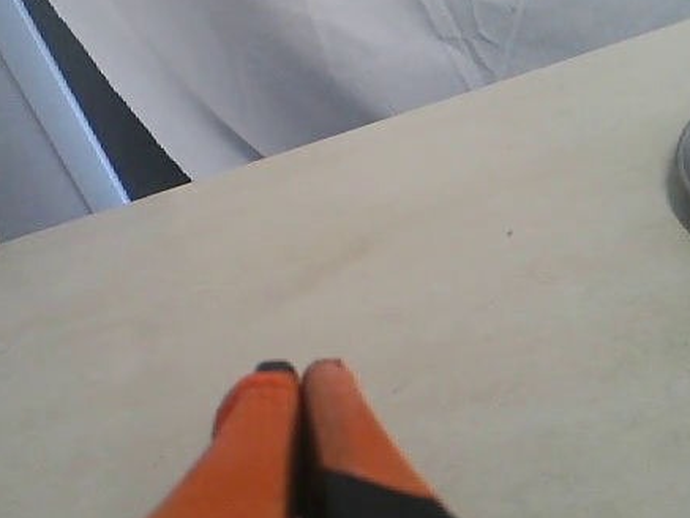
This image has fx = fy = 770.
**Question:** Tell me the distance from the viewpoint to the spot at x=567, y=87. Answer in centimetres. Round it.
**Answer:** 61

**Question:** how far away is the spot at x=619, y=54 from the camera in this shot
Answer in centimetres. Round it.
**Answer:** 62

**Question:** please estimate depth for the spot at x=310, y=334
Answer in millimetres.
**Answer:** 449

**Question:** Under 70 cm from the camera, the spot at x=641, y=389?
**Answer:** yes

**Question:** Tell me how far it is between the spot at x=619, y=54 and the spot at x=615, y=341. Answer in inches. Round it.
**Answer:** 13

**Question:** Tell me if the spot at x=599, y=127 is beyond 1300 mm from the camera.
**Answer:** no

